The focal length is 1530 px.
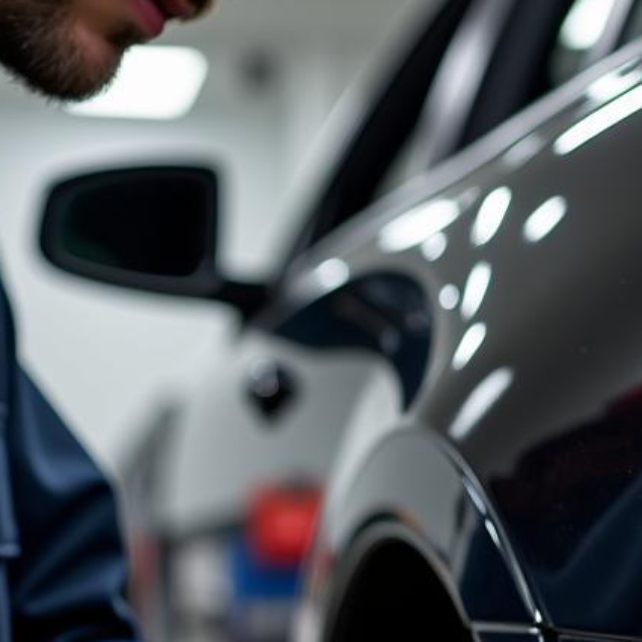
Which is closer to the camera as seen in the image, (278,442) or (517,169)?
(517,169)

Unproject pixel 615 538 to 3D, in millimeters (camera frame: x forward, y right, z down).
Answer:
(718, 140, 103)

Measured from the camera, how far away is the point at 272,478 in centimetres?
164

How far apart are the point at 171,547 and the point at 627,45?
4.81 ft

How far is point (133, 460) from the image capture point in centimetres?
402

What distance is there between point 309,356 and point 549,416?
0.74 metres

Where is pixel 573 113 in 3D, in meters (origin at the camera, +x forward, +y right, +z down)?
(0.99, 0.16, -0.13)

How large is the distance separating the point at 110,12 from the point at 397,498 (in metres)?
0.38

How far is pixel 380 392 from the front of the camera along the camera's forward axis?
1.15m

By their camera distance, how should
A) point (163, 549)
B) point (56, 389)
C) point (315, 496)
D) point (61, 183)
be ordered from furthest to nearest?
point (56, 389), point (163, 549), point (61, 183), point (315, 496)

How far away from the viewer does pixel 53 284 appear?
348 inches

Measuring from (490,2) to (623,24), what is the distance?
19.1 inches

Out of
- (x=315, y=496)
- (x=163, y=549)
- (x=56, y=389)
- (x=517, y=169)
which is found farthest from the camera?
(x=56, y=389)

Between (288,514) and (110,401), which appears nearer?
(288,514)

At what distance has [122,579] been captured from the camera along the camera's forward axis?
4.08 ft

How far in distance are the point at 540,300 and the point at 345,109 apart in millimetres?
1220

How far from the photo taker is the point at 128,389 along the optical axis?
29.0 ft

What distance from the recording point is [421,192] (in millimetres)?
1373

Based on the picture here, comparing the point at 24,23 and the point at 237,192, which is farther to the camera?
the point at 237,192

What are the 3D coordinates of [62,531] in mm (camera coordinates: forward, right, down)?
(1226, -208, 169)

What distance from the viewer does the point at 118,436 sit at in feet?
28.4

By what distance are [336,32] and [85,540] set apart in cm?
743

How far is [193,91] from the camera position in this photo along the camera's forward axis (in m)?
8.96
